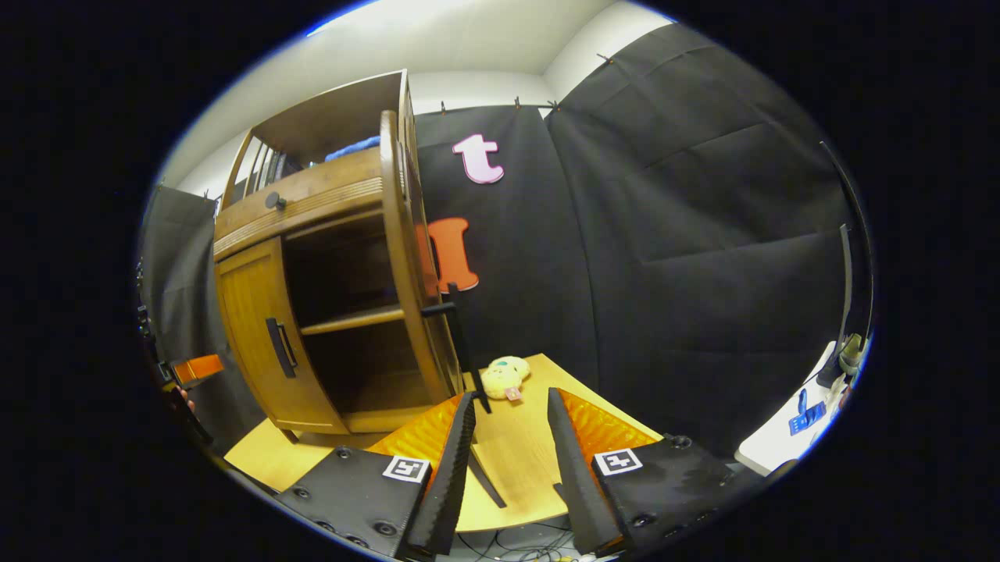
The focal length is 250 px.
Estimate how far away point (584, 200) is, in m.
0.995
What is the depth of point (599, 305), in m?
1.007
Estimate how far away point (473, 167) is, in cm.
99.1
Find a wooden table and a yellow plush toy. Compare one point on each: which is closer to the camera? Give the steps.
Wooden table: pixel (516, 460), depth ≈ 39.7 cm
Yellow plush toy: pixel (504, 376), depth ≈ 70.4 cm
Compare the depths: 39.7 < 70.4
Answer: wooden table
